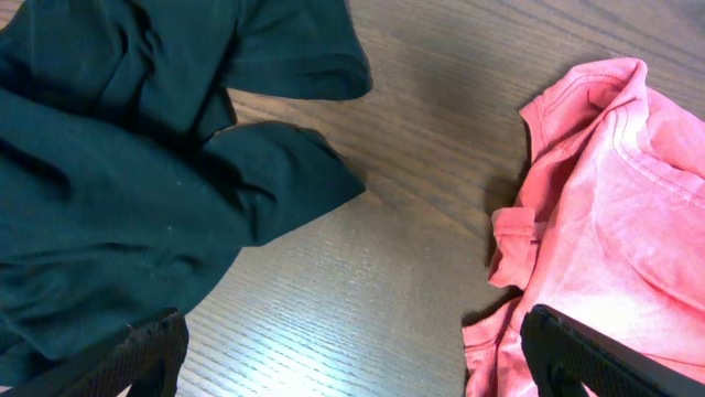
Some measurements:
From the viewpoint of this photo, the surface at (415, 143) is 0.293 m away.
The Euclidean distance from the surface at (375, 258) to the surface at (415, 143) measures 0.099 m.
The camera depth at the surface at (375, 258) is 0.277 m.
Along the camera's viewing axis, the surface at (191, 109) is 0.272 m out.
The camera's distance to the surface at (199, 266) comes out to 0.271 m.
